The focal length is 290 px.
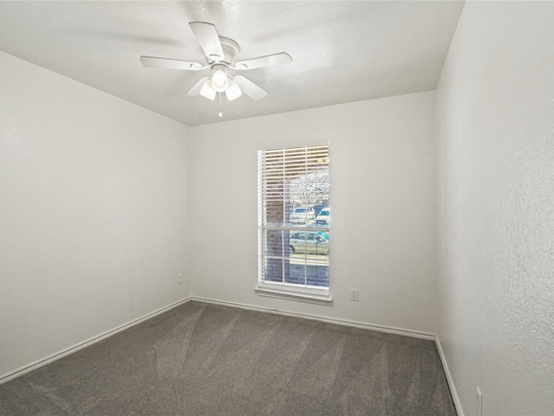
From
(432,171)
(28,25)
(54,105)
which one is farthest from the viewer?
(432,171)

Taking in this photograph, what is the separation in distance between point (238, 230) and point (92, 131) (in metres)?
2.00

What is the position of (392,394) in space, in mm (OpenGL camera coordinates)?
(824, -1331, -2104)

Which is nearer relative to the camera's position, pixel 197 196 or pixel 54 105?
pixel 54 105

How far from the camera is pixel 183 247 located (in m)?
4.03

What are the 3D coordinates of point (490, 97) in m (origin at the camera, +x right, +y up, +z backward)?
(0.91, 0.47, -1.28)

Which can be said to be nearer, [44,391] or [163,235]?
[44,391]

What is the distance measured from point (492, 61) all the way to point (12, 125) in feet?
10.3

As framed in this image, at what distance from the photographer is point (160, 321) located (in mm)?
3328

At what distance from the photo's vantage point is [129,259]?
3.21 m

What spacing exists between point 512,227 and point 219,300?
355 cm

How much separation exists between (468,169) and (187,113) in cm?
309

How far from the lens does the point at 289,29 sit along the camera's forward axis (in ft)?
6.37

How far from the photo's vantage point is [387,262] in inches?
124

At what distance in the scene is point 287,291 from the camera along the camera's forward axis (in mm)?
3573

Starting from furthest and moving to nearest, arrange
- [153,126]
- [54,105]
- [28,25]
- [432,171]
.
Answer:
1. [153,126]
2. [432,171]
3. [54,105]
4. [28,25]

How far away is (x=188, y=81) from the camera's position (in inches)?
105

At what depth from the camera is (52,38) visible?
6.46 feet

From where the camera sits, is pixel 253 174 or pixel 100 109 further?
pixel 253 174

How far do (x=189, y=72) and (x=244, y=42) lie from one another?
694 mm

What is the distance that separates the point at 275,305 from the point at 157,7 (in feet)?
10.5

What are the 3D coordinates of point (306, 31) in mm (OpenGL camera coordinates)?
(194, 1197, -1972)

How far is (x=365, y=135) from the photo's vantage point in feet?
10.6
